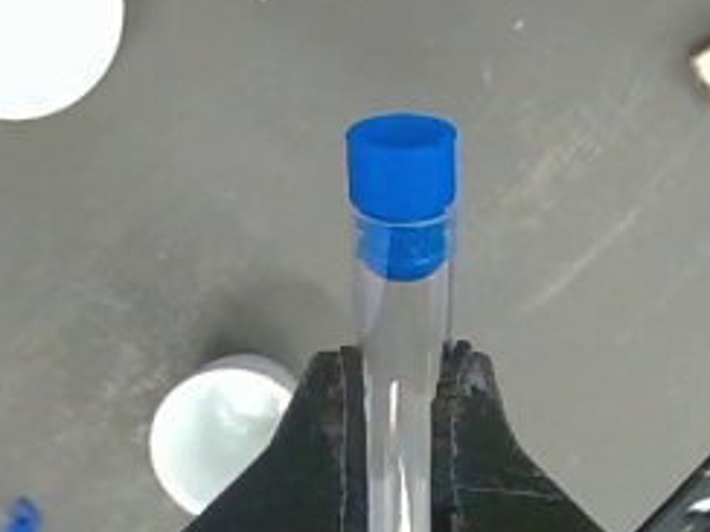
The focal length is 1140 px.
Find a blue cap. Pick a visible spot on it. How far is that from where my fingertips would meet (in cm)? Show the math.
Where the fingertips would meet: pixel (409, 383), depth ≈ 14.9 cm
Blue cap: pixel (403, 155), depth ≈ 12.7 cm
Forward = object depth - fingertip depth = 12.7 - 14.9 = -2.2 cm
Right of the fingertips ≈ -0.1 cm
Down from the fingertips ≈ -2.8 cm
Total distance = √(forward² + right² + down²) = √((-2.2)² + (-0.1)² + (-2.8)²) = 3.6 cm
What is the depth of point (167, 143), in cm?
33.4
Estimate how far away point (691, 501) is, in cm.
35.2
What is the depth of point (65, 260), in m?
0.343
